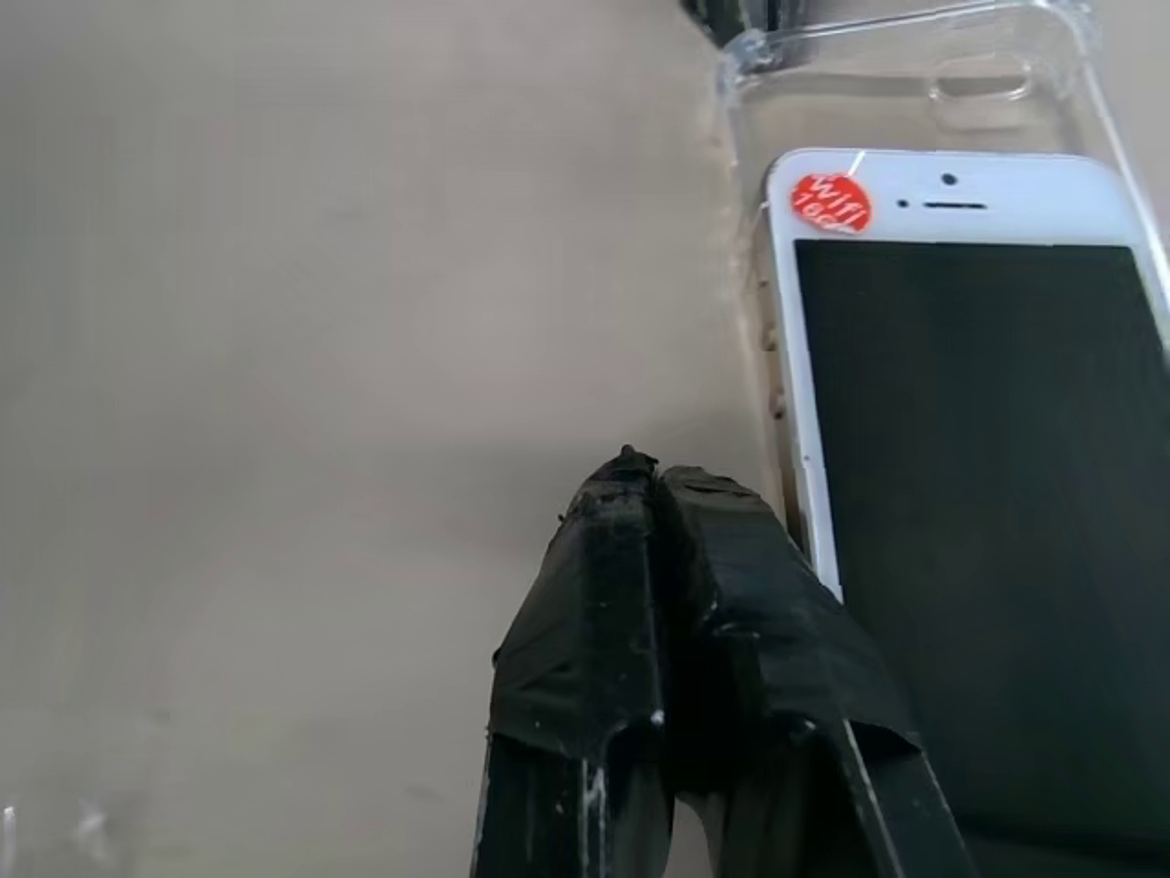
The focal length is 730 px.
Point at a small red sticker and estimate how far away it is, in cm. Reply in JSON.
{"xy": [830, 202], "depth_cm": 10.3}
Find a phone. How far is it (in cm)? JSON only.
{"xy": [973, 379], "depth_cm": 9.9}
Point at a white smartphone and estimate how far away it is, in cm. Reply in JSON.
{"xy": [960, 209], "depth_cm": 10.4}
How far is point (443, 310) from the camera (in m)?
0.109
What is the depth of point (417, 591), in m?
0.095
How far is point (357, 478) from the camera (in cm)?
10.1
